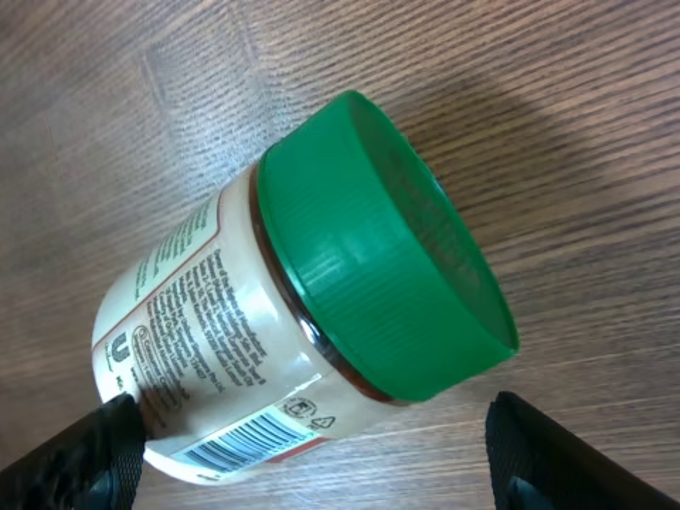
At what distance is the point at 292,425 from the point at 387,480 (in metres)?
0.09

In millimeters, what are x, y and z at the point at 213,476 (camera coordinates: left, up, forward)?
(29, -50, 101)

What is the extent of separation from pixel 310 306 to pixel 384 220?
19mm

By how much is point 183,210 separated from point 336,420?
0.10m

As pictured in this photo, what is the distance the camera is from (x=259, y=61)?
140mm

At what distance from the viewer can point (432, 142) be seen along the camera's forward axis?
0.432ft

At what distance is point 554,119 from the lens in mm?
122

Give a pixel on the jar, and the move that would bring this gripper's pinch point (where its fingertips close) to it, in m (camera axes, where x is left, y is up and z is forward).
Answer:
(288, 284), offset (0.003, 0.029, -0.017)

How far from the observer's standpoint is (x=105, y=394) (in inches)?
3.87

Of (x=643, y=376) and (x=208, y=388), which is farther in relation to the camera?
(x=643, y=376)

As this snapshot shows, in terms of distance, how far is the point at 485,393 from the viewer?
0.479 feet

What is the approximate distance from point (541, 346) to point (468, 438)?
4.0 centimetres

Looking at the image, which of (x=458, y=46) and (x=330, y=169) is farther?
(x=458, y=46)

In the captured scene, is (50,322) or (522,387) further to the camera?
(50,322)

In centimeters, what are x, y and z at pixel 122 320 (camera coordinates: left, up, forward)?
(4.7, -1.4, 9.7)

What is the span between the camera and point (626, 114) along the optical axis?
117 millimetres

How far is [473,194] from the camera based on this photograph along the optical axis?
0.434ft

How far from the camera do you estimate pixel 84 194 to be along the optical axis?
6.83 inches
